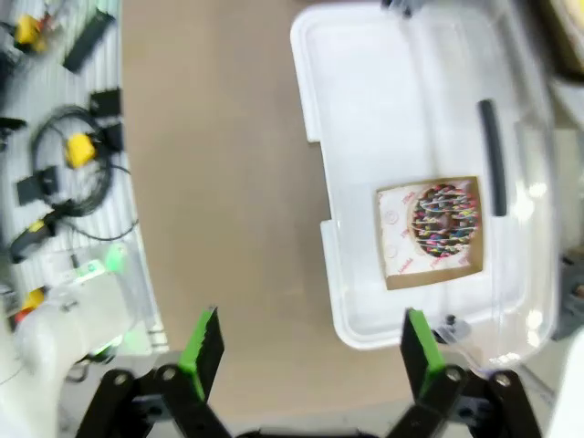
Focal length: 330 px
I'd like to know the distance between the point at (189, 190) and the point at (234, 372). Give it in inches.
approx. 10.8 inches
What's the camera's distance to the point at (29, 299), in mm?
approx. 564 millimetres
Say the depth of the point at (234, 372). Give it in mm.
approx. 457 millimetres
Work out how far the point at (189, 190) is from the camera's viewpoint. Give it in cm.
approx. 42.9 centimetres
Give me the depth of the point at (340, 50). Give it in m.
approx. 0.389 metres
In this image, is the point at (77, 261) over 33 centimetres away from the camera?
yes
